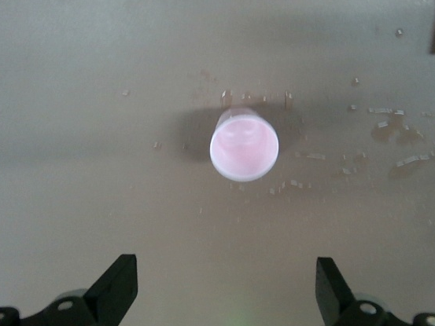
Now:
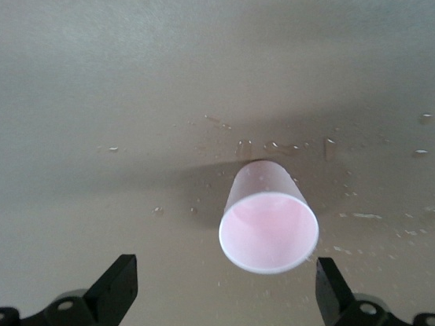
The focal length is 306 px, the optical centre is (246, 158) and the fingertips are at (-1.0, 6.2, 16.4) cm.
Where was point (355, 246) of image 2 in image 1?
[306, 181]
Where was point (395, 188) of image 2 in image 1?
[335, 135]
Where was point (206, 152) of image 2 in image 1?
[198, 99]
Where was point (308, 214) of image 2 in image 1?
[273, 136]
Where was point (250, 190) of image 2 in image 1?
[232, 115]
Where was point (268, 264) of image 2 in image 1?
[243, 173]
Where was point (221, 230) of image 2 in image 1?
[212, 144]
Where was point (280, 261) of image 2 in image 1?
[251, 172]
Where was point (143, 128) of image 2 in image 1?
[150, 78]
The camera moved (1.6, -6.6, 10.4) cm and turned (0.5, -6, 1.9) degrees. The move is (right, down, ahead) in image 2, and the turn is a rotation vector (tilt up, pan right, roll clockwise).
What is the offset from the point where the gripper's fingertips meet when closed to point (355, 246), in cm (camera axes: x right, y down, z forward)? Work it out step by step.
Same point in image 1: (306, 181)
Lens distortion: small
Without the rotation = (306, 181) rotated by (-0.5, 6, -1.9) degrees = (341, 182)
Disparity in y = 182 - 246 = -64 px
Pixels from centre = 182 - 158 = 24 px
Depth = (focal length * move down - pixels from centre * move ahead) / disparity = (306 * (-6.6) - 24 * 10.4) / (-64) = (-2019.6 - 249.6) / (-64) = -2269.2 / (-64) = 35.5 cm
Right of the camera = (x - centre x) * depth / focal length = (355 - 246) * 35.5 / 306 = 12.6 cm
Down from the camera = (y - centre y) * depth / focal length = (246 - 158) * 35.5 / 306 = 10.2 cm
From the fingertips = (right, down, depth) - fingertips = (12.6, 10.2, 35.5) - (-1.0, 6.2, 16.4) = (13.6, 4.0, 19.1) cm
Is that point where the fingertips would close? no
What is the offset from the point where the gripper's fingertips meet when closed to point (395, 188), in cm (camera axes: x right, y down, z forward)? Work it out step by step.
Same point in image 1: (335, 135)
Lens distortion: small
Without the rotation = (335, 135) rotated by (-0.5, 6, -1.9) degrees = (370, 133)
Disparity in y = 133 - 188 = -55 px
Pixels from centre = 133 - 158 = -25 px
Depth = (focal length * move down - pixels from centre * move ahead) / disparity = (306 * (-6.6) - (-25) * 10.4) / (-55) = (-2019.6 - (-260)) / (-55) = -1759.6 / (-55) = 32.0 cm
Right of the camera = (x - centre x) * depth / focal length = (395 - 246) * 32.0 / 306 = 15.6 cm
Down from the camera = (y - centre y) * depth / focal length = (188 - 158) * 32.0 / 306 = 3.1 cm
From the fingertips = (right, down, depth) - fingertips = (15.6, 3.1, 32.0) - (-1.0, 6.2, 16.4) = (16.6, -3.1, 15.6) cm
Is that point where the fingertips would close? no
